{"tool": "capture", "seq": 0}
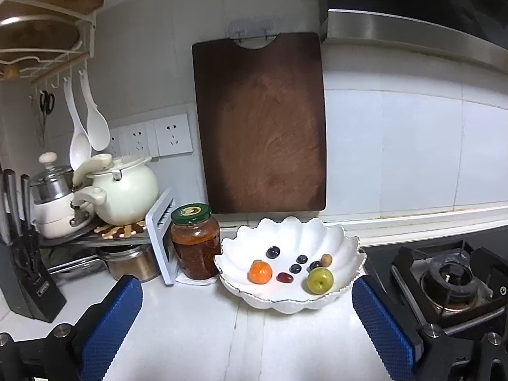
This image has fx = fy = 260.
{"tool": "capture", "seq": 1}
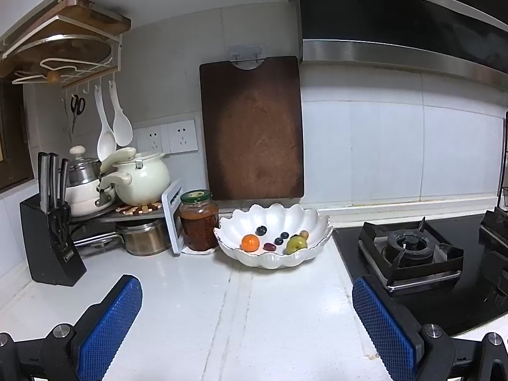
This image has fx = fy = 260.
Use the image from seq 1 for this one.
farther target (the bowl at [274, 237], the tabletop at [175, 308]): bowl
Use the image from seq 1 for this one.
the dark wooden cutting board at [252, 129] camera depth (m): 0.67
